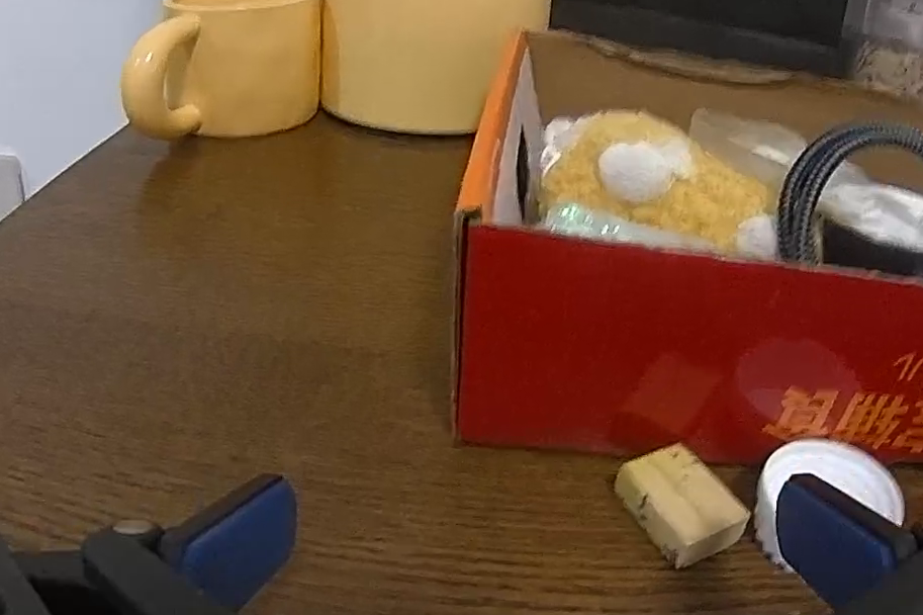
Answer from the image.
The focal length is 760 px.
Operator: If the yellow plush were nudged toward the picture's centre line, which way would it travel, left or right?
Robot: left
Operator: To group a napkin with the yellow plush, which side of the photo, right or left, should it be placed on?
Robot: right
